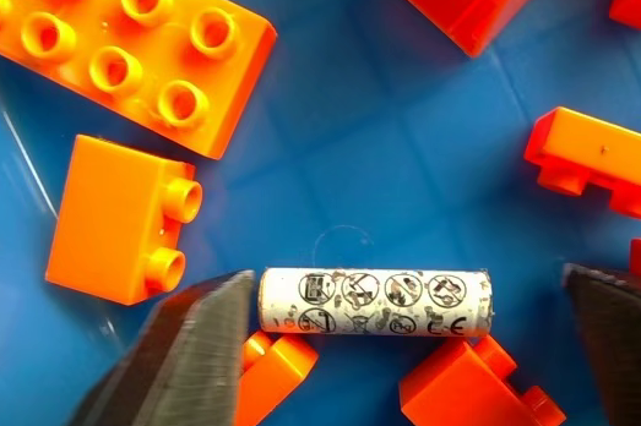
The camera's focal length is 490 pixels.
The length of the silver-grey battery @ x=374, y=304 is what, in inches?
1.8 inches
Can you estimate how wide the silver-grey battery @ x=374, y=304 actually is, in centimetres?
1.3 centimetres
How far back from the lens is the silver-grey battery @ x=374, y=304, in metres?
0.097 metres
